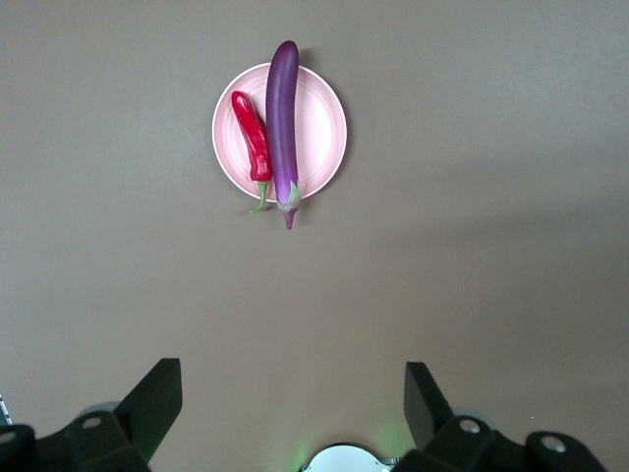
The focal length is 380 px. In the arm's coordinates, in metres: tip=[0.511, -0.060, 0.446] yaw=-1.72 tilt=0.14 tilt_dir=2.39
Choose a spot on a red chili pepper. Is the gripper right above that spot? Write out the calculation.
Red chili pepper: at (254, 132)
Spot straight below the gripper: (334, 221)
Gap right in the picture ≈ -0.111 m
Gap up in the picture ≈ 0.135 m
Picture right, in the arm's axes = (cos(yaw), sin(yaw)) = (cos(-1.72), sin(-1.72)) = (-0.149, -0.989)
Picture up, in the arm's axes = (-sin(yaw), cos(yaw)) = (0.989, -0.149)
Move = gap right × picture right + gap up × picture up = -0.111 × (-0.149, -0.989) + 0.135 × (0.989, -0.149) = (0.150, 0.090) m
Goal = tip + move = (0.511, -0.060) + (0.150, 0.090) = (0.661, 0.030) m
Length of the move = √(0.150² + 0.090²) = 0.175 m
Lined up (within 0.02 m)? 0.175 ≥ 0.02, so no
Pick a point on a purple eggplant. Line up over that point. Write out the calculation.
Purple eggplant: at (285, 64)
Spot straight below the gripper: (334, 221)
Gap right in the picture ≈ -0.059 m
Gap up in the picture ≈ 0.217 m
Picture right, in the arm's axes = (cos(yaw), sin(yaw)) = (cos(-1.72), sin(-1.72)) = (-0.149, -0.989)
Picture up, in the arm's axes = (-sin(yaw), cos(yaw)) = (0.989, -0.149)
Move = gap right × picture right + gap up × picture up = -0.059 × (-0.149, -0.989) + 0.217 × (0.989, -0.149) = (0.223, 0.026) m
Goal = tip + move = (0.511, -0.060) + (0.223, 0.026) = (0.734, -0.034) m
Length of the move = √(0.223² + 0.026²) = 0.225 m
Lined up before moving (within 0.02 m)? 0.225 ≥ 0.02, so no
